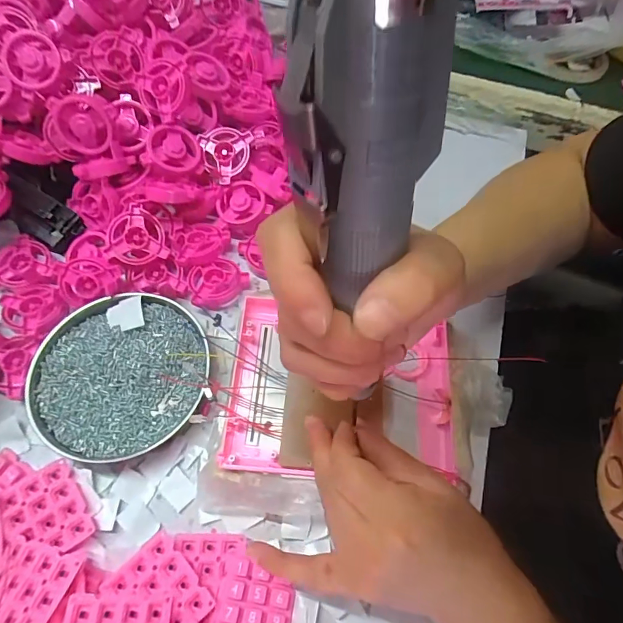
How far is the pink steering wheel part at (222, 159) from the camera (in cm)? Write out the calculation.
Endpoints: (196, 139), (254, 139)
Physical size ≈ 5.6 cm
Size in the image = 254 − 196 = 58 px
Focal length ≈ 420 px
Depth = focal length × physical size / size in the image = 420 × 5.6 / 58 = 40.6 cm
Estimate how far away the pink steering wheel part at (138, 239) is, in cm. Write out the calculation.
Endpoints: (106, 235), (166, 235)
Physical size ≈ 5.3 cm
Size in the image = 166 − 106 = 60 px
Depth = focal length × physical size / size in the image = 420 × 5.3 / 60 = 37.1 cm
